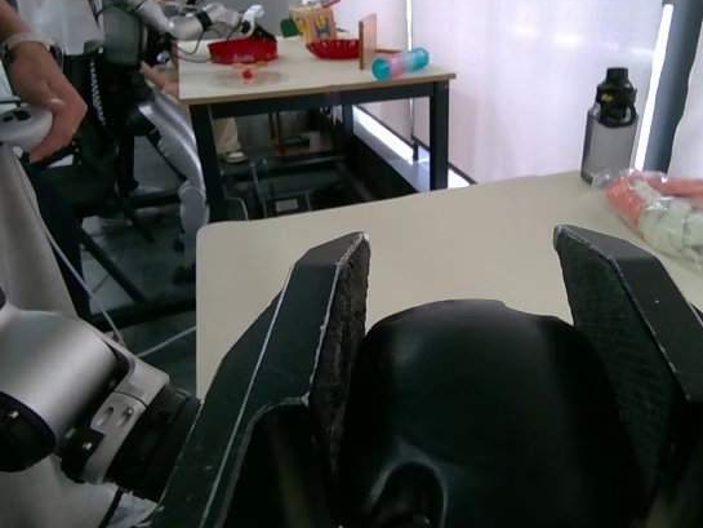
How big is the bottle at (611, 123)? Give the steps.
True size ≈ 17.9 cm
Edges: (606, 169), (618, 68)
Apparent size = √((618 - 606)² + (169 - 68)²) = 102 px
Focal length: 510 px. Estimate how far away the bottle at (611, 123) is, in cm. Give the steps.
Distance from the camera = focal length × true size / apparent size = 510 × 17.9 / 102 = 89.5 cm
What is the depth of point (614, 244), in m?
0.083
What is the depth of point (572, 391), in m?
0.071
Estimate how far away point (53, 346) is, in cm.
29.8
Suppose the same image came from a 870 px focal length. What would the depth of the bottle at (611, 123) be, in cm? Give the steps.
Distance from the camera = focal length × true size / apparent size = 870 × 17.9 / 102 = 152.7 cm
